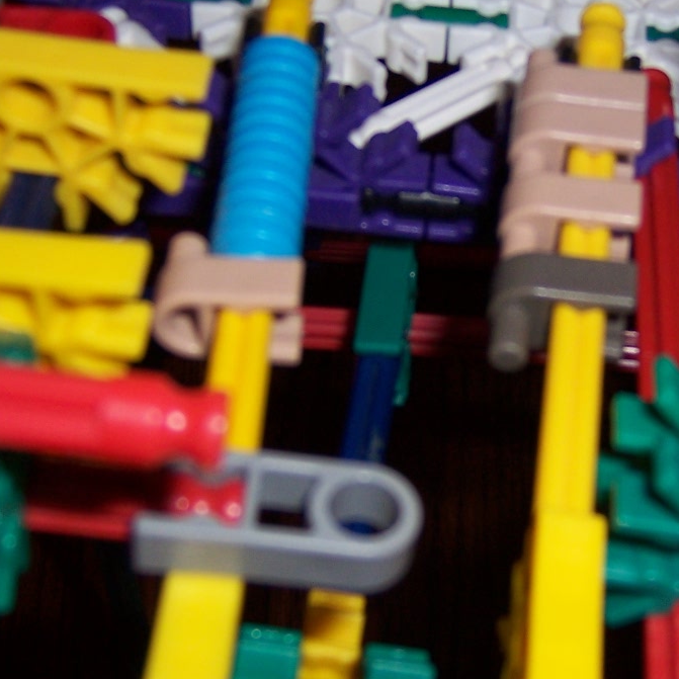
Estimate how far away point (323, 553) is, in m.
0.128
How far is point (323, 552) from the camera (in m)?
0.128
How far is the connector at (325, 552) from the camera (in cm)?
13.1
